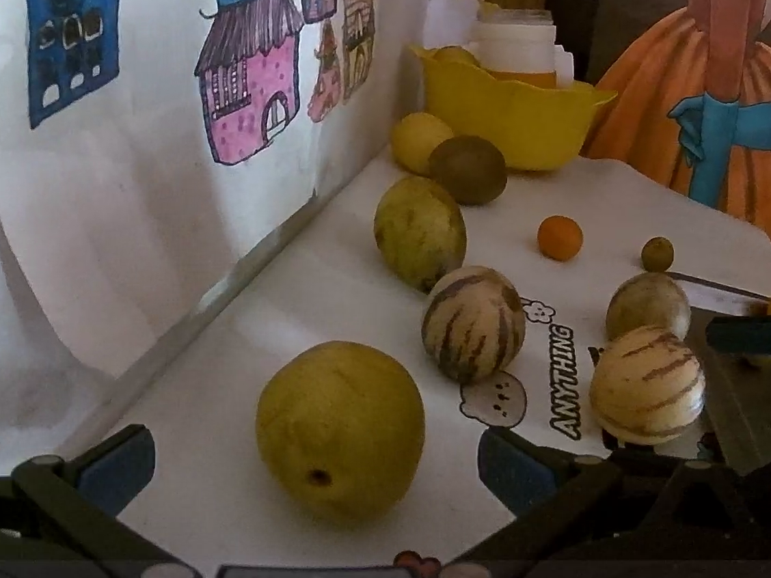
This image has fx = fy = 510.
[request] Which side of the image has the yellow plastic bowl at [541, 128] in it, left or right?
[reply] Right
[request] To make 'the striped brown-and-cream round fruit at [473, 324] is ___ the camera than the yellow-green round fruit at [340, 423]' false, which would you put in the blank, farther from or closer to?
[reply] Closer to
[request] Which image half, left or right, should the arm drop a lid in so it shares a side with the pale grey-brown round fruit at [651, 300]?
[reply] Right
[request] In a mirror-image copy of this photo, is the pale grey-brown round fruit at [651, 300] to the left or right of the striped brown-and-cream round fruit at [473, 324]?
[reply] Left
[request] When painting this scene from back to front, would the pale grey-brown round fruit at [651, 300] be painted after the yellow-green round fruit at [340, 423]?
[reply] No
